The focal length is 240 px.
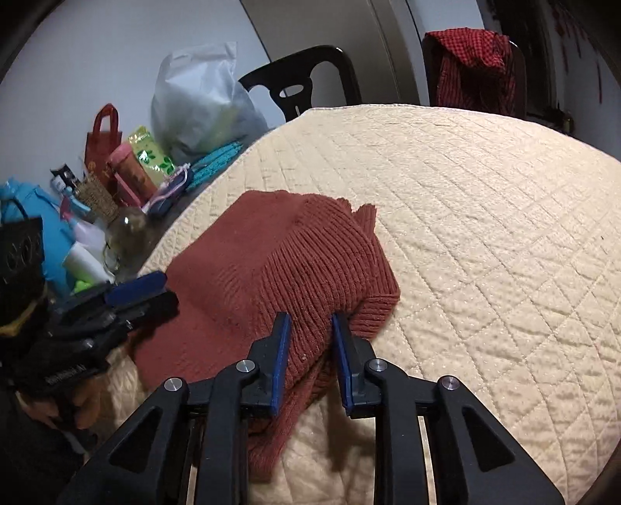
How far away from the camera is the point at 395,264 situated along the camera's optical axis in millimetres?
160

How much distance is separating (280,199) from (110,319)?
17.7 cm

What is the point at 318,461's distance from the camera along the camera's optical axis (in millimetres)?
93

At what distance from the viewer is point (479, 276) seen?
0.128 meters

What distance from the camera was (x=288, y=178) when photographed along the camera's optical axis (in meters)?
0.299

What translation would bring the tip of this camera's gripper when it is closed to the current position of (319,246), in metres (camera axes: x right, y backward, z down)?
(0.005, -0.011, -0.044)

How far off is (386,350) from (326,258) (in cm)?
6.4

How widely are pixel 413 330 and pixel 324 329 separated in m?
0.055

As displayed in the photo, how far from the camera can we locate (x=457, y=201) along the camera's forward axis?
17.5 centimetres

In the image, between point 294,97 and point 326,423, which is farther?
point 294,97

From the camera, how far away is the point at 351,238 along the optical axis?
0.137m

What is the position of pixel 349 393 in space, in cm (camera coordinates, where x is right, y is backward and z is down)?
(1.3, -6.9, 4.4)

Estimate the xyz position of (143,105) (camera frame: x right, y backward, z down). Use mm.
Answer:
(-532, -505, -496)

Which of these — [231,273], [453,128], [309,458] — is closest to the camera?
[309,458]

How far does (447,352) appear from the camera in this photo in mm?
109

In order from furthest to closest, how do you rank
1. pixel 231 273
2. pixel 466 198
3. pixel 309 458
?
1. pixel 466 198
2. pixel 231 273
3. pixel 309 458

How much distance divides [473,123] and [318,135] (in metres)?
0.265

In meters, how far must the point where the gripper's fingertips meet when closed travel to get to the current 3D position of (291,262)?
0.038

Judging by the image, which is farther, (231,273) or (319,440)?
(231,273)

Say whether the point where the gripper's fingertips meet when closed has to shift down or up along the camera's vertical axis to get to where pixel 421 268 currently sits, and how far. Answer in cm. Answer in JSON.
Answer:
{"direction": "up", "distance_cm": 3.0}

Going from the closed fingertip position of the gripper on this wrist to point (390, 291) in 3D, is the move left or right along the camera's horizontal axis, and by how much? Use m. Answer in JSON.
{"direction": "right", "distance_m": 0.049}

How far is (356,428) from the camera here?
0.330ft

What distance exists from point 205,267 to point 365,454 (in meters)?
0.158

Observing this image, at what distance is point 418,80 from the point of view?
0.638m

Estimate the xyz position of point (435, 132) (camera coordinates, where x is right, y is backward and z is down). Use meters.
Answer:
(0.177, -0.264, -0.177)

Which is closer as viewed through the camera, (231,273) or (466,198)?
(231,273)

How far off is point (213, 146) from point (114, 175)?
29.7cm
